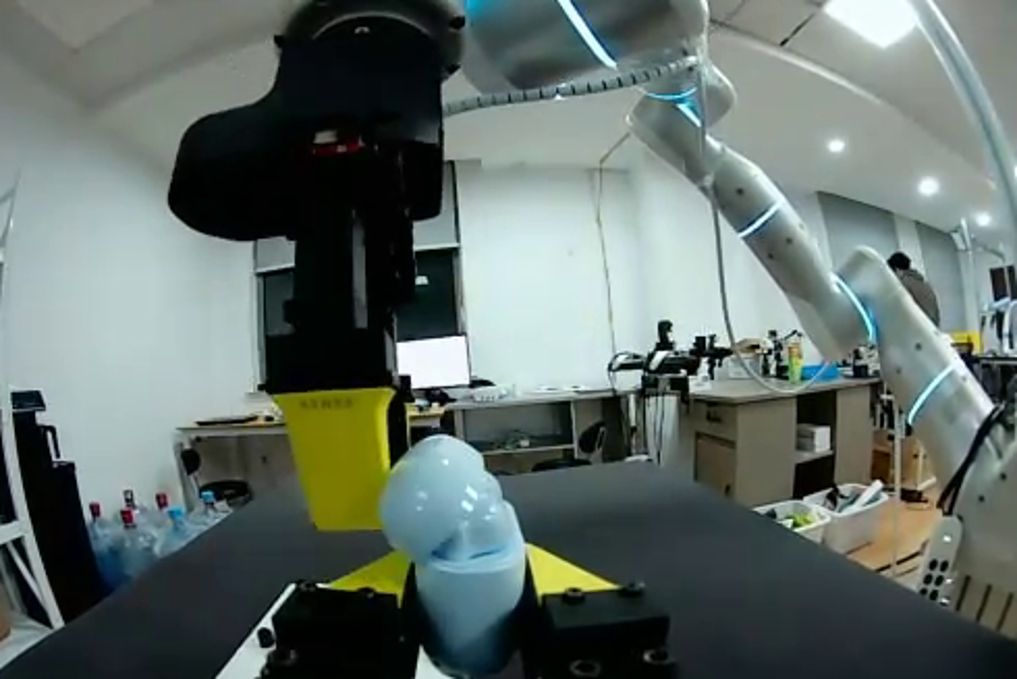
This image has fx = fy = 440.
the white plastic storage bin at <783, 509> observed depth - 134 cm
